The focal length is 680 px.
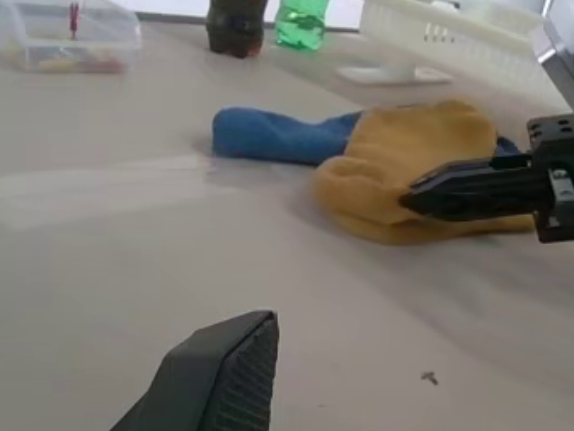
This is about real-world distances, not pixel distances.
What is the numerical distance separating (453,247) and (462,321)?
84 mm

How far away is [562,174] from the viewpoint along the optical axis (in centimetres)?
32.7

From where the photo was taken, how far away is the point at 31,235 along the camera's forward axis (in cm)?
33.4

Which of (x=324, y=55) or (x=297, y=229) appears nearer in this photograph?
(x=297, y=229)

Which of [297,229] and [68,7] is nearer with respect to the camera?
[297,229]

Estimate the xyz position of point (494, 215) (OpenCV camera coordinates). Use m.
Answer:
(0.114, 0.000, 0.359)

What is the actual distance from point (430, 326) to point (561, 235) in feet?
0.31

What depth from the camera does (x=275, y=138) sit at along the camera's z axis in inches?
18.83

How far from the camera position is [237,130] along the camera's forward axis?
47.3 centimetres

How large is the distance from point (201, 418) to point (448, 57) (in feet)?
1.98

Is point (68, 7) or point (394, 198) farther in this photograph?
point (68, 7)

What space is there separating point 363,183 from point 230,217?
3.03 inches

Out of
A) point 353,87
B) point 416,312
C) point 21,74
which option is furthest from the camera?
point 353,87

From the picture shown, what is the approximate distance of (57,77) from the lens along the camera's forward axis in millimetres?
566

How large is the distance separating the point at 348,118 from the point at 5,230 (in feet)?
0.90

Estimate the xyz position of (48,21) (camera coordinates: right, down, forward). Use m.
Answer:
(-0.198, -0.162, 0.618)

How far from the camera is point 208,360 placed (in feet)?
0.26

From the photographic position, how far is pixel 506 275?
0.37 m

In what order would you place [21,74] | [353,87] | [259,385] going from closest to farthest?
[259,385], [21,74], [353,87]

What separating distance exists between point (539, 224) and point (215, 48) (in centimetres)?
50.4

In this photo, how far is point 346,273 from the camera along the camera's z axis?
342 millimetres

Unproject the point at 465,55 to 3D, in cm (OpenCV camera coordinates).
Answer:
(16.2, -14.5, 60.9)

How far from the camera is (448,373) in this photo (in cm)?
27.1
